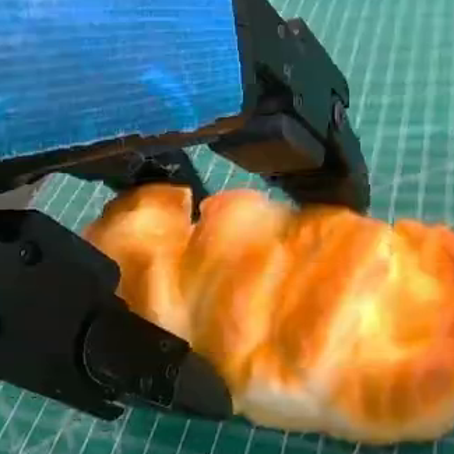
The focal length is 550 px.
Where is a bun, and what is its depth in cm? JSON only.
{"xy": [338, 319], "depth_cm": 12.4}
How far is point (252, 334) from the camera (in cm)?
12.9
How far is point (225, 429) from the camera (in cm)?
15.3
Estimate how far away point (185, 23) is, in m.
0.074
